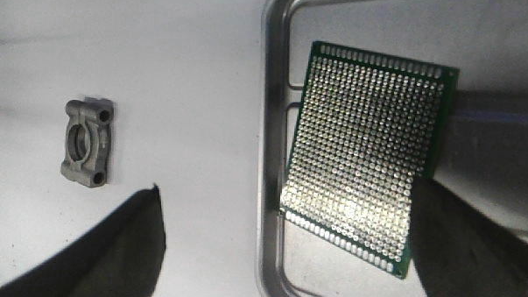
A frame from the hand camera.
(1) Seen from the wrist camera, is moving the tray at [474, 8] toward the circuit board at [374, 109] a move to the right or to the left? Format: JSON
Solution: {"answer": "left"}
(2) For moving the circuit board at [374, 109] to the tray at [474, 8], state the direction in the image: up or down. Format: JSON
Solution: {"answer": "up"}
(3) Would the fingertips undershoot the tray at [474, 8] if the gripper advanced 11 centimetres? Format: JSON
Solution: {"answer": false}
